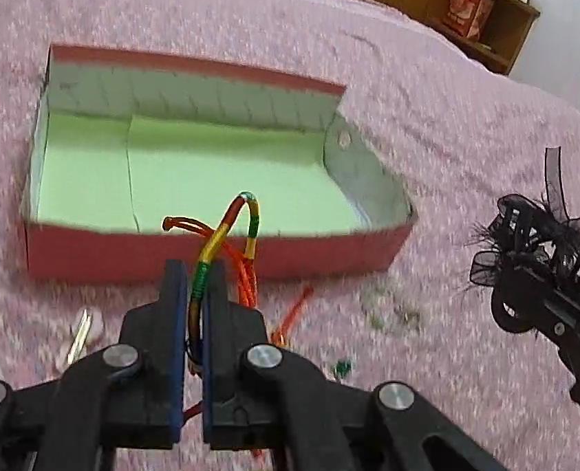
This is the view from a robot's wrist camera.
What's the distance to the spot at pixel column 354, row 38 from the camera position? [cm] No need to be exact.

roughly 67 centimeters

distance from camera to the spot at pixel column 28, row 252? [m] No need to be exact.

roughly 0.20 meters

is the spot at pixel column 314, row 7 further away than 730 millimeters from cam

yes

